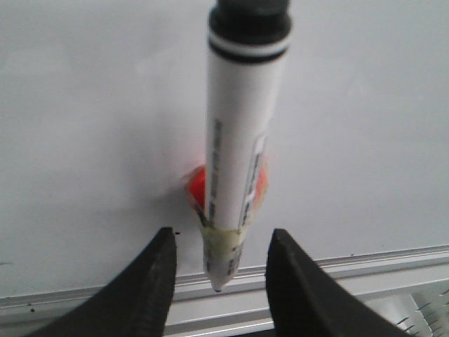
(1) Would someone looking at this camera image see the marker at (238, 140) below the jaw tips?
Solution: No.
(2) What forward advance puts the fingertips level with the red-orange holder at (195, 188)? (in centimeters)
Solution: 1.2 centimeters from the fingertips.
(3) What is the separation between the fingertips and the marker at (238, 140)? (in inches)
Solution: That's about 2.2 inches.
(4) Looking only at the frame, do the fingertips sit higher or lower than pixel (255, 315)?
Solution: The fingertips are higher in the frame.
